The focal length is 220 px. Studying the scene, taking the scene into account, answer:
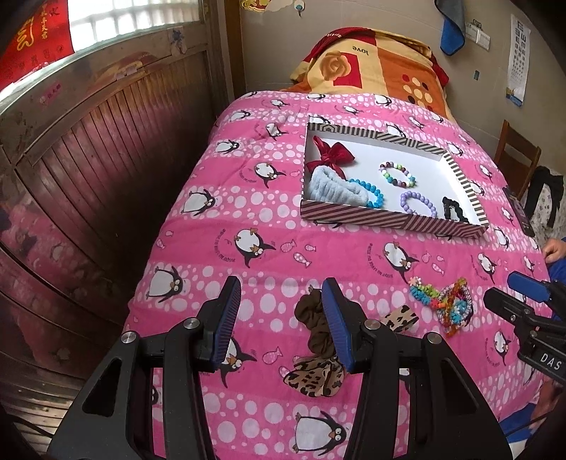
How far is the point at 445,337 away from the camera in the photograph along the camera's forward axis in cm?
18.3

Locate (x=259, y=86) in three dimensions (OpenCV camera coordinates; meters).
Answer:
(-0.084, -0.603, 0.761)

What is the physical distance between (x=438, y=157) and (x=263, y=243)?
437 millimetres

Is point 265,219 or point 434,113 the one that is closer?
point 265,219

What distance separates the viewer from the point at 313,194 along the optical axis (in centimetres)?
28.6

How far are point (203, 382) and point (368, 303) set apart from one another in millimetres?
193

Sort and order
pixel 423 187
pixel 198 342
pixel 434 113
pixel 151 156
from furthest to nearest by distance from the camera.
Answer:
pixel 434 113 → pixel 151 156 → pixel 423 187 → pixel 198 342

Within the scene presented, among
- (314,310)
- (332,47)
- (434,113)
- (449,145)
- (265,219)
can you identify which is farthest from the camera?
(332,47)

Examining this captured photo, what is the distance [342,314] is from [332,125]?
0.40 metres

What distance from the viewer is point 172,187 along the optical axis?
19.46 inches

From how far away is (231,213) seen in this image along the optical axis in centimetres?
29.3

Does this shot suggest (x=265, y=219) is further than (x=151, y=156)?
No

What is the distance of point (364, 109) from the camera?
0.48 metres

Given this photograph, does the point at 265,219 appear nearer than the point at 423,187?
Yes

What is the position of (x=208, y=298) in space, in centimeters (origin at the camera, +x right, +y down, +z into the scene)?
(-7.8, 7.3, 22.3)

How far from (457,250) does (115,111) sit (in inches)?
23.62

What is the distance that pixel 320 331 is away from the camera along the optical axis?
0.580ft

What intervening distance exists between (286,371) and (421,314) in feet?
0.55

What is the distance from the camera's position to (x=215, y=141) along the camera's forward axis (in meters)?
0.40

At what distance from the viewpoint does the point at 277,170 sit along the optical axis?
349mm

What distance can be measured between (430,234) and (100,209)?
522 millimetres

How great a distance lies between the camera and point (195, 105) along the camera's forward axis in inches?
20.70

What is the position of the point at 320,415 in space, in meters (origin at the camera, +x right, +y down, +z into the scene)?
(0.038, 0.174, 0.149)
